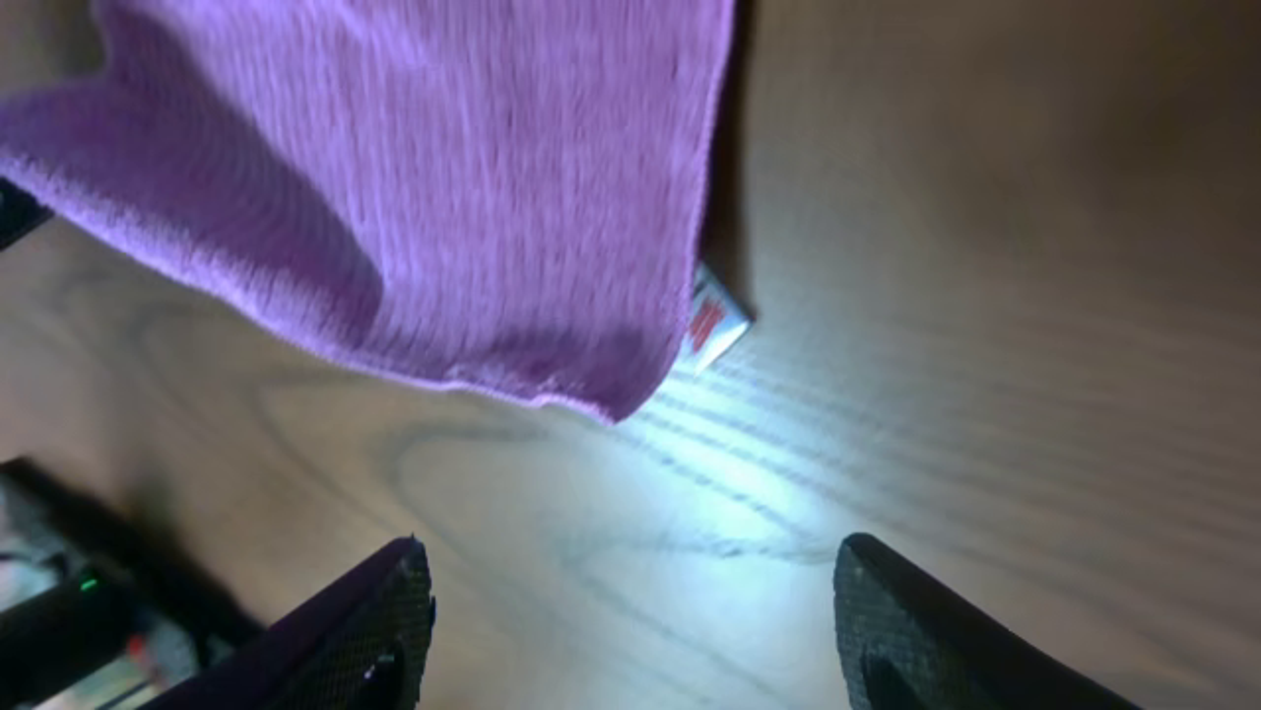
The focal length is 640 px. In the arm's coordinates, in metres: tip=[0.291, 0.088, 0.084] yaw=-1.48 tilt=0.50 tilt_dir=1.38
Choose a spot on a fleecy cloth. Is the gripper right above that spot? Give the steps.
Fleecy cloth: at (404, 168)
Where the gripper would land: (790, 390)
Offset right in the picture ≈ -0.137 m
Offset up in the picture ≈ 0.058 m
Picture right, in the arm's axes = (cos(yaw), sin(yaw)) = (cos(-1.48), sin(-1.48)) = (0.091, -0.996)
Picture up, in the arm's axes = (-sin(yaw), cos(yaw)) = (0.996, 0.091)
Move = offset right × picture right + offset up × picture up = -0.137 × (0.091, -0.996) + 0.058 × (0.996, 0.091) = (0.045, 0.142) m
Target = tip + move = (0.291, 0.088) + (0.045, 0.142) = (0.336, 0.230) m
Length of the move = √(0.045² + 0.142²) = 0.149 m
Lined up (within 0.02 m)? 0.149 ≥ 0.02, so no
